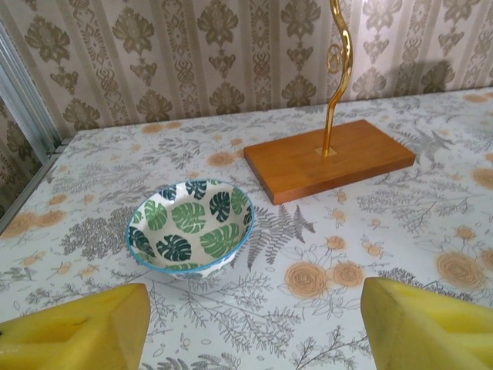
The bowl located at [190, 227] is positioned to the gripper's left.
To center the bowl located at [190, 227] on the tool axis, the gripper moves 6.9 cm to the left and 11.9 cm down.
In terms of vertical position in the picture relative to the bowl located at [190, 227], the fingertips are further down.
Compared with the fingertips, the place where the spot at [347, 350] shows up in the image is lower.
